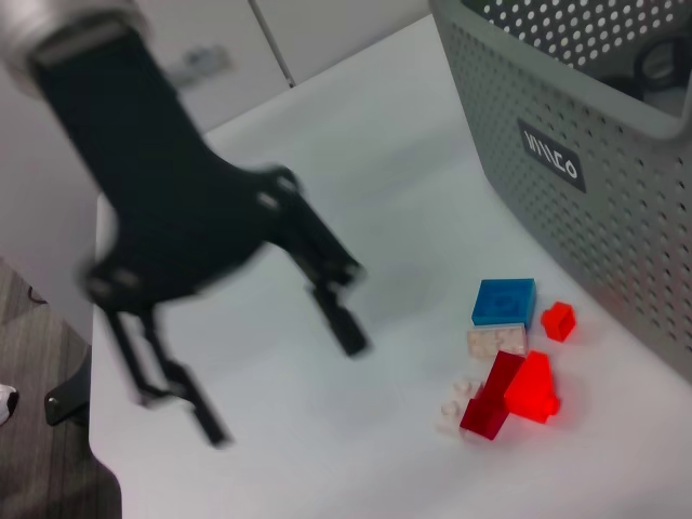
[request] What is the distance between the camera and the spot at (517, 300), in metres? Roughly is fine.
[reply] ~0.38 metres
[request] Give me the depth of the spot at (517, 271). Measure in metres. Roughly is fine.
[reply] ~0.41 metres
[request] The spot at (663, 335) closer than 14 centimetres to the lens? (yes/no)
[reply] no
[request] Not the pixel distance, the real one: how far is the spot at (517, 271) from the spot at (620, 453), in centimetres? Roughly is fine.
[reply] ~13 centimetres
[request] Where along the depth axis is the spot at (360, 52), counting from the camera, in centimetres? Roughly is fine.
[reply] ~72 centimetres
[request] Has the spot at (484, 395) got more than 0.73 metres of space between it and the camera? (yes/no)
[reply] no
